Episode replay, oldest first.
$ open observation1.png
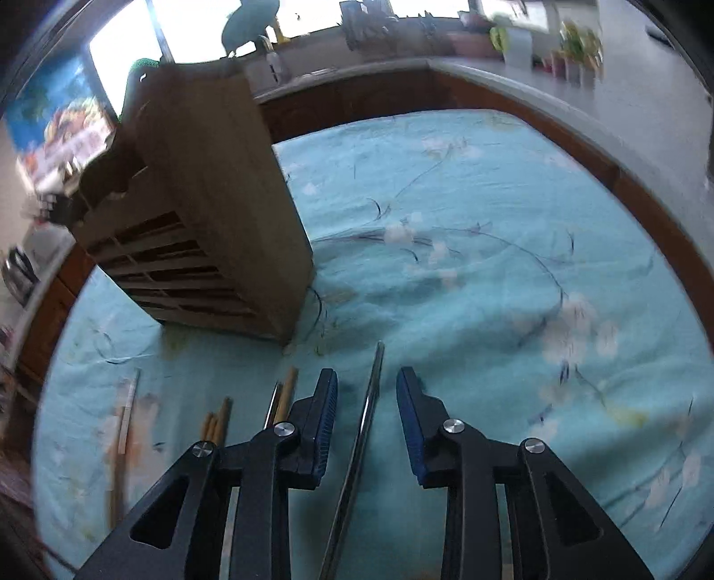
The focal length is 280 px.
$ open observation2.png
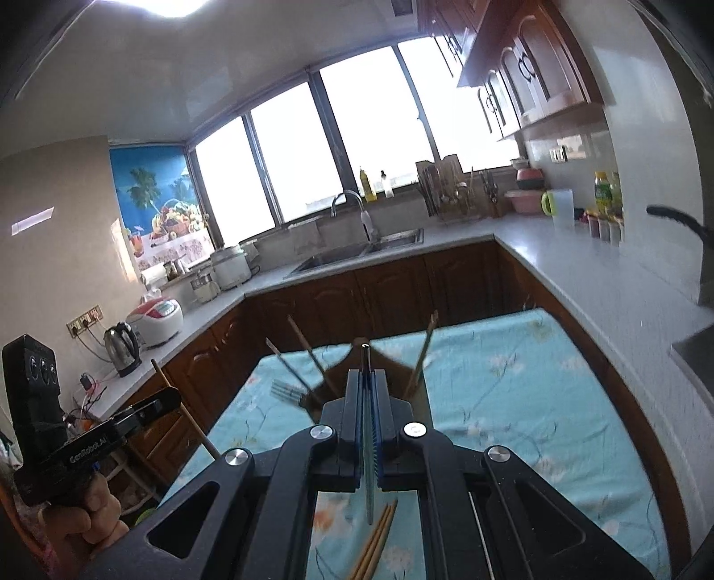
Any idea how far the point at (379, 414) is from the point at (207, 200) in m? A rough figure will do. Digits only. 2.67
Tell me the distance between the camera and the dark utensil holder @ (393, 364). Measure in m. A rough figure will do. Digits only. 0.32
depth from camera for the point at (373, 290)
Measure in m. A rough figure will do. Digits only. 1.38
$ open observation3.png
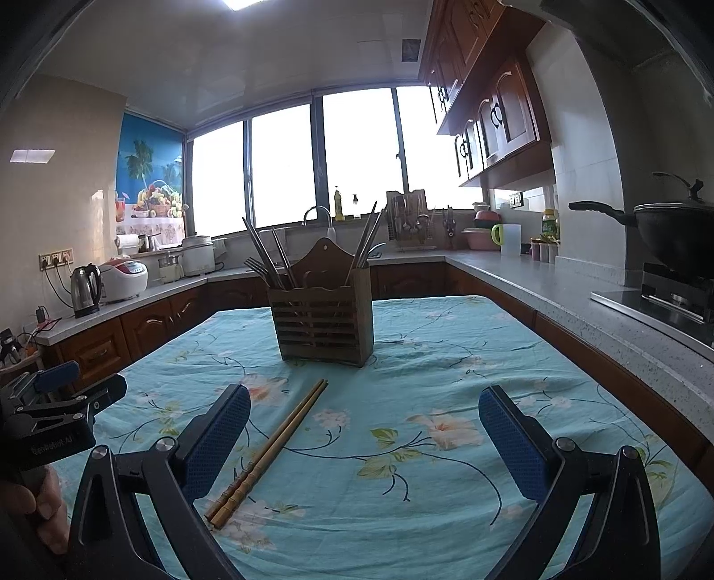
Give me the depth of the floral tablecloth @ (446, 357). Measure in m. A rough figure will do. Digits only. 0.38
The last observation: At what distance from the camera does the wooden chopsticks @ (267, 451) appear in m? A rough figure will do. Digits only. 0.22
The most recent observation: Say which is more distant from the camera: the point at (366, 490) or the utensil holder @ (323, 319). utensil holder @ (323, 319)
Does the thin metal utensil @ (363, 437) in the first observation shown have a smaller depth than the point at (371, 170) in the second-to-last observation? yes
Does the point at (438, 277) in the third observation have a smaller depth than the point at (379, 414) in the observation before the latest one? no
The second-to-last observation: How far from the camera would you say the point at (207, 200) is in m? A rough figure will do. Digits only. 2.10
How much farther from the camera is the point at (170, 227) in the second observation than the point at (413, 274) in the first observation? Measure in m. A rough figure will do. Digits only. 1.58
